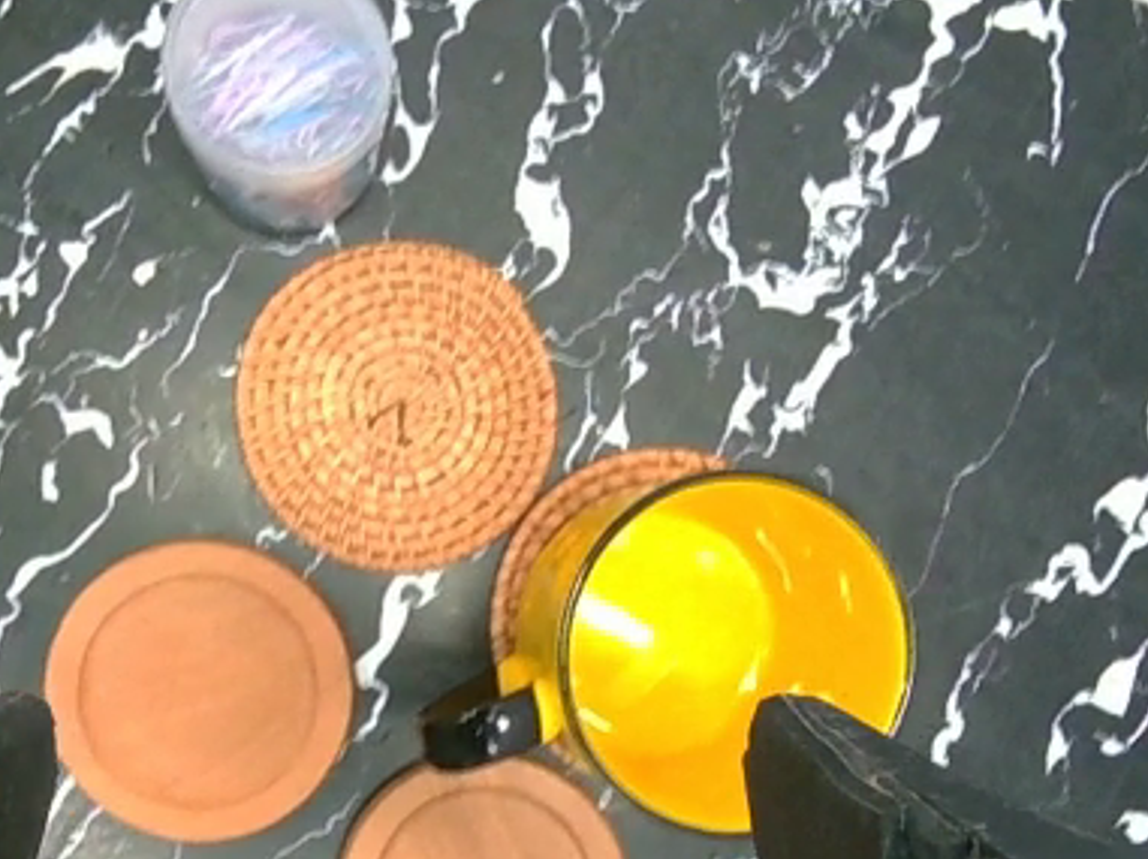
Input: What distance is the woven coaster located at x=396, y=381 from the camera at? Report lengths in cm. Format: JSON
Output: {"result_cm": 35.5}
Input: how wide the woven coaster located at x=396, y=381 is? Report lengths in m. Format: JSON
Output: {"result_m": 0.096}
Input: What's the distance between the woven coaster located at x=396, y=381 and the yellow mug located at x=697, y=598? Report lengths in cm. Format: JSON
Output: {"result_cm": 11.2}
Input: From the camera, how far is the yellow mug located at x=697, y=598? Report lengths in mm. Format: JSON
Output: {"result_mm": 362}
